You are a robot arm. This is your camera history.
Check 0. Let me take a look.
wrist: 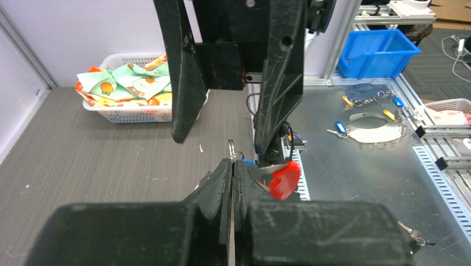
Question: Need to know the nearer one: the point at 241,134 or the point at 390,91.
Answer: The point at 241,134.

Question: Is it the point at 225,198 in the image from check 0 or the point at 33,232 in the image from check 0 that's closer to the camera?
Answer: The point at 225,198 in the image from check 0.

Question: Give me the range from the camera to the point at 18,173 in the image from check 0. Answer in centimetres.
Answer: About 64.2cm.

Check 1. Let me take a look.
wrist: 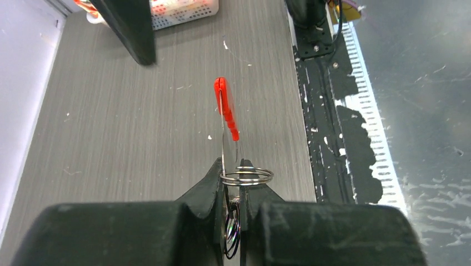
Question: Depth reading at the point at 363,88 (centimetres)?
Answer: About 44.3cm.

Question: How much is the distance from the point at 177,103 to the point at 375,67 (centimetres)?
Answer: About 41.3cm.

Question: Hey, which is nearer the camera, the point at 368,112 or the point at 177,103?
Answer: The point at 368,112.

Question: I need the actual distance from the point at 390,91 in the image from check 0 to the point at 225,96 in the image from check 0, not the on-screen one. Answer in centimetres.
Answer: About 58.3cm.

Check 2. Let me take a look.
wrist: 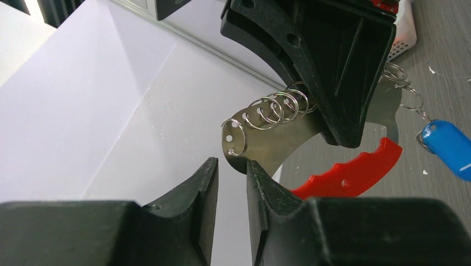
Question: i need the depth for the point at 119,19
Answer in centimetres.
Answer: About 91.3cm.

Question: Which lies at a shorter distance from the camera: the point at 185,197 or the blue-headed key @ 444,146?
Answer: The point at 185,197.

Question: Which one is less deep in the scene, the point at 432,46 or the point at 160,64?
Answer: The point at 432,46.

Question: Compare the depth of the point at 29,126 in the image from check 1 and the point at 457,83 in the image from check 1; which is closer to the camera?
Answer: The point at 457,83 in the image from check 1.

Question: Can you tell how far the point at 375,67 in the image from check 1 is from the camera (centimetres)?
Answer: About 45.1cm.

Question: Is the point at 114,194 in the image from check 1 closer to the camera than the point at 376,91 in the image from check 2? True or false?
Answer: False.

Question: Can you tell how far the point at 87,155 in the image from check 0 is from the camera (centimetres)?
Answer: About 67.9cm.

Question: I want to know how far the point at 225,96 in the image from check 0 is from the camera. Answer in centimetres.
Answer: About 83.1cm.

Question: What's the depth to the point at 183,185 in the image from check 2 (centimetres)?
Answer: About 10.1cm.

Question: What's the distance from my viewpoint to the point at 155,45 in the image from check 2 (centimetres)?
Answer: About 93.9cm.

